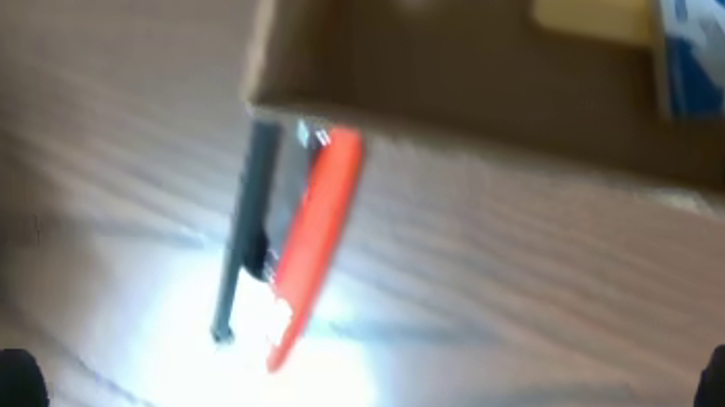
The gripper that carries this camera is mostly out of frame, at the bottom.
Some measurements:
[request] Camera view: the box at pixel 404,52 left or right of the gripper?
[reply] Easy: right.
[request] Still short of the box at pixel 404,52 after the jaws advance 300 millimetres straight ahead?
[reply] No.
